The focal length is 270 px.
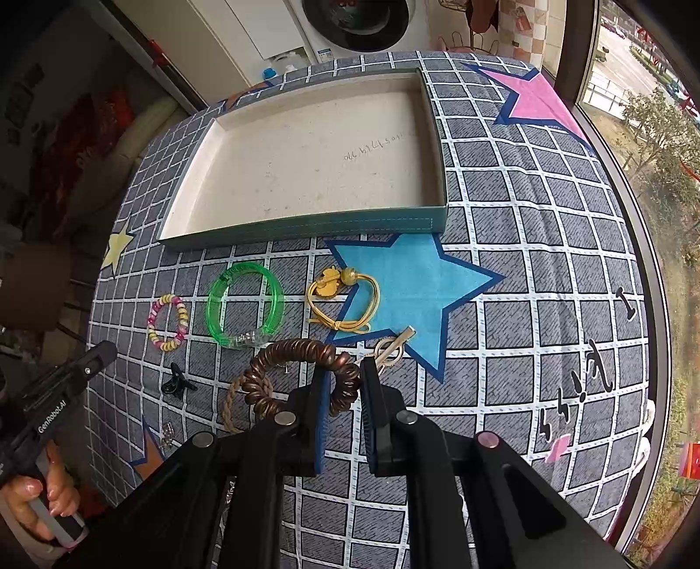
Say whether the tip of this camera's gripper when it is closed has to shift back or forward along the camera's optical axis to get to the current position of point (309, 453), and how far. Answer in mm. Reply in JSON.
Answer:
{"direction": "back", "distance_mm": 65}

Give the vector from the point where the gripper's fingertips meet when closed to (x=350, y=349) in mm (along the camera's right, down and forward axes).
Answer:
(4, 0, 61)

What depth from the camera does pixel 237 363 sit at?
0.695 ft

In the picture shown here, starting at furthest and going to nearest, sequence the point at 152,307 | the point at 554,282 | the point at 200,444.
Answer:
1. the point at 152,307
2. the point at 554,282
3. the point at 200,444

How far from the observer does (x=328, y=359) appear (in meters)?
0.121

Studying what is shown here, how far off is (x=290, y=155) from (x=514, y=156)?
22.7 centimetres

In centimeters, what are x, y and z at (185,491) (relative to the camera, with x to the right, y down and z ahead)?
(-3.7, 4.6, 4.3)

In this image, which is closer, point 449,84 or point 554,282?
point 554,282

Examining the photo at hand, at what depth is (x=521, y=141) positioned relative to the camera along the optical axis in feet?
0.624

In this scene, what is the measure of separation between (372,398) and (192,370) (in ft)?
0.694

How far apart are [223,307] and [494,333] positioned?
0.738ft

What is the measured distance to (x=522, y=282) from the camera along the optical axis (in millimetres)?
165

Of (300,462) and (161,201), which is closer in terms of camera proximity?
(300,462)

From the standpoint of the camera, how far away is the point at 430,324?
0.178 m

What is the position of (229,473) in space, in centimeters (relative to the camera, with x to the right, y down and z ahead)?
(-3.2, 5.0, 6.0)

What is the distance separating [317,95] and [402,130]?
130 millimetres

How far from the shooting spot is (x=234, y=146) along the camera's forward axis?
296 mm

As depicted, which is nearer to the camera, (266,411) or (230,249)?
(266,411)

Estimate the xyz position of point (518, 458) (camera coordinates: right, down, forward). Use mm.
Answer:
(48, 43, 52)

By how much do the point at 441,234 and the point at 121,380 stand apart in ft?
1.344

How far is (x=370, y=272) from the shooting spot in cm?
20.0

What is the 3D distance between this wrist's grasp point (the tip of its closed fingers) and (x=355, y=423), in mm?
68

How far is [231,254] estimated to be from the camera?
0.244m

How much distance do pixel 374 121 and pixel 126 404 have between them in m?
0.453

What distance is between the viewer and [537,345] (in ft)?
0.494

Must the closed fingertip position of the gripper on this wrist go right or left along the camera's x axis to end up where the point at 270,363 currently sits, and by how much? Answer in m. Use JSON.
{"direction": "left", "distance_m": 0.037}

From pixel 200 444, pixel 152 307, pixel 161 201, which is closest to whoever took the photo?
pixel 200 444
